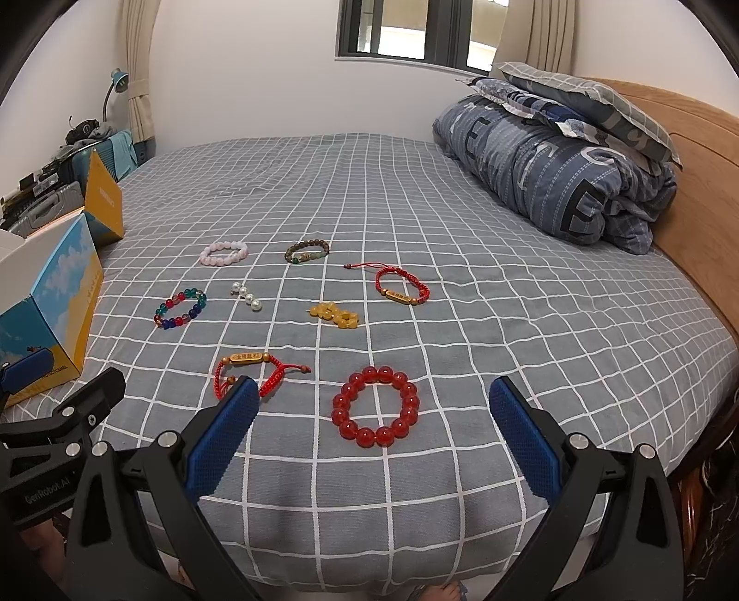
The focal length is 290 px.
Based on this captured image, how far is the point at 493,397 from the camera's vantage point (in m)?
0.109

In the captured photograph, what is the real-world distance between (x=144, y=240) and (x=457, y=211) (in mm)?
678

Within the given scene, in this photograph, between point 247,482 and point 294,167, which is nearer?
point 247,482

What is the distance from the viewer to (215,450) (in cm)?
6.8

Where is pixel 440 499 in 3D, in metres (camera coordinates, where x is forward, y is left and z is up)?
(0.152, -0.042, -0.131)

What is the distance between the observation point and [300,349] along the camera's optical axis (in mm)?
254

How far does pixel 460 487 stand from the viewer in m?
0.158

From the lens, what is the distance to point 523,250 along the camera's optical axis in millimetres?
441

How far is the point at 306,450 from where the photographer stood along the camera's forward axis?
17.6cm

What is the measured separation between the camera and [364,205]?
60.0 cm

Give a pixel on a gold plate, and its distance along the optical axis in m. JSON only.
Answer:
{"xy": [246, 358], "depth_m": 0.229}

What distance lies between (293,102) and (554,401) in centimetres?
134.9

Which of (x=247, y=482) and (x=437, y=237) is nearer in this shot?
(x=247, y=482)

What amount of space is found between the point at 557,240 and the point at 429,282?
0.390 meters

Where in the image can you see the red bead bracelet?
(375, 407)

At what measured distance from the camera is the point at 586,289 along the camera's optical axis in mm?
359

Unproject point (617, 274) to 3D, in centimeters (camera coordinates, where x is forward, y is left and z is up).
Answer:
(40.3, -46.5, 5.1)

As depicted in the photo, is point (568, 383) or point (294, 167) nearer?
point (568, 383)

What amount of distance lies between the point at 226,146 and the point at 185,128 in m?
0.331
